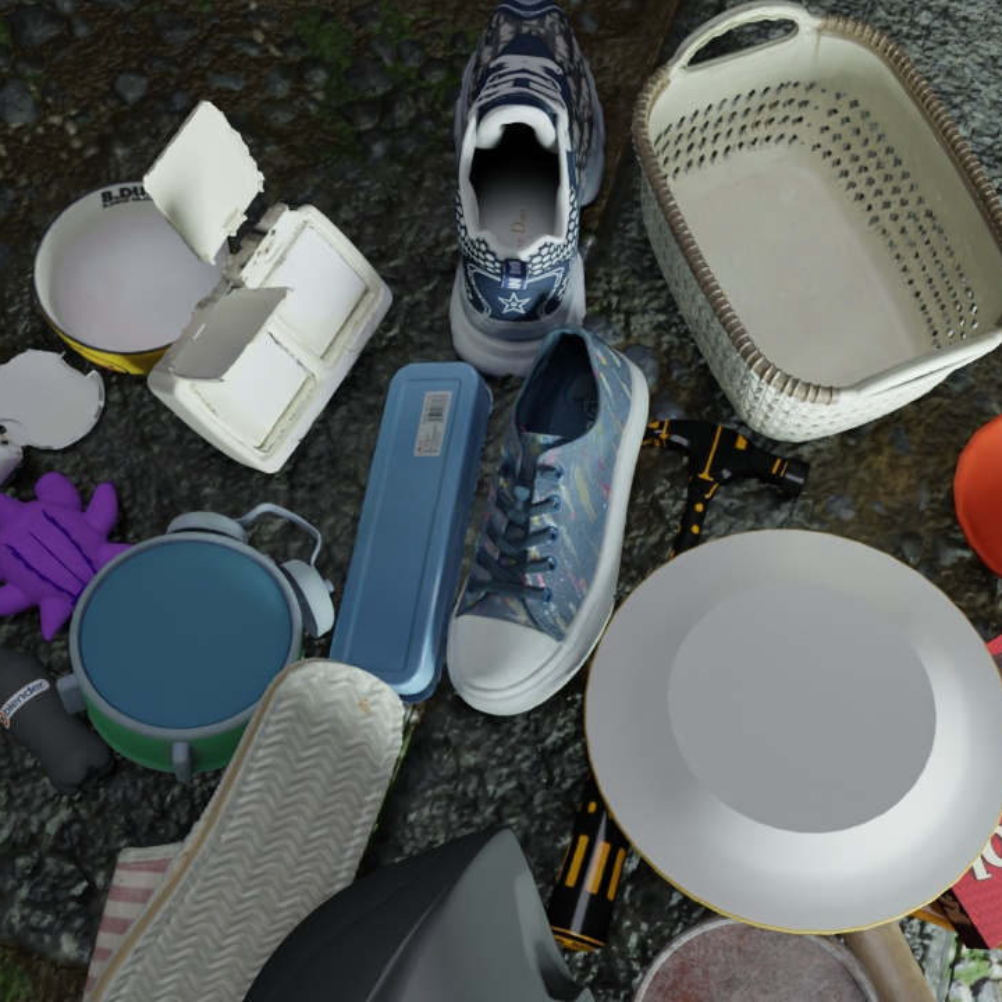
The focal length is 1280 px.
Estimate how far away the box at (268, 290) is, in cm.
71.6
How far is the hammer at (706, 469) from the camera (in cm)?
73.7
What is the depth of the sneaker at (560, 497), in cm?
72.9
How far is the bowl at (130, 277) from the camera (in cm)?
77.9
